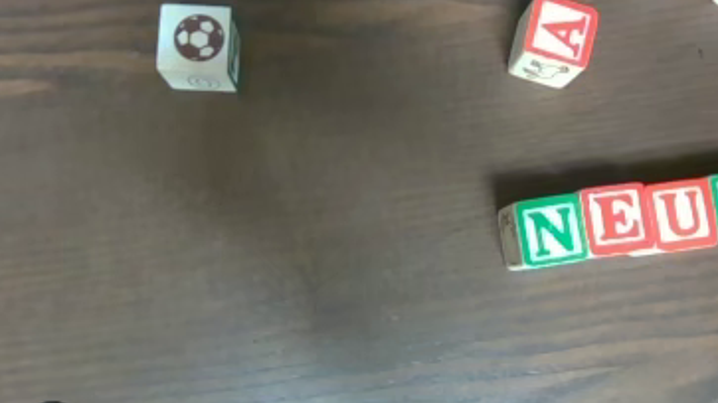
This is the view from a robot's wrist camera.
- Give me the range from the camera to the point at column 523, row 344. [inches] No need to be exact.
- I'd say 12 in.
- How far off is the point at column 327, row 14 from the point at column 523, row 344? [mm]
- Roughly 183 mm in a straight line.
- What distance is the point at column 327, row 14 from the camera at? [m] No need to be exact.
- Somewhere near 0.31 m.
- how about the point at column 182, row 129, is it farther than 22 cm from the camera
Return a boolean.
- True
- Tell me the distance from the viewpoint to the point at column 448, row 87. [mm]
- Close to 311 mm.
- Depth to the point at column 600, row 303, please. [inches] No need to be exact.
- 12 in, roughly.
